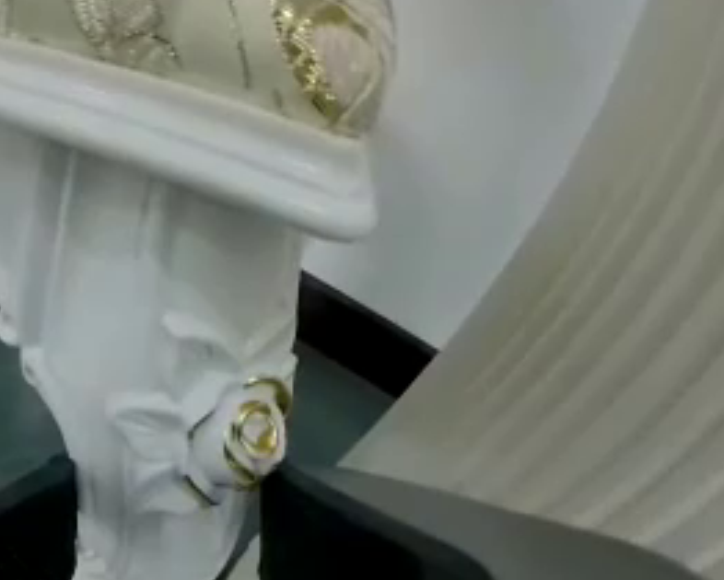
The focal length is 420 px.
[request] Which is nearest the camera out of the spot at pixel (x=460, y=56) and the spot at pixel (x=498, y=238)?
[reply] spot at pixel (x=460, y=56)
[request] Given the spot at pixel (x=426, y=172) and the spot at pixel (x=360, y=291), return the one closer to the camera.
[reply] spot at pixel (x=426, y=172)
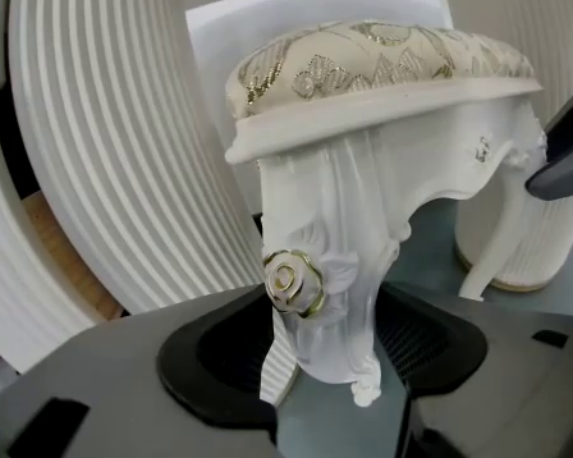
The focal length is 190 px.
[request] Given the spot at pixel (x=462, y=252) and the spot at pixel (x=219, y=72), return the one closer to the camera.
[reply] spot at pixel (x=462, y=252)
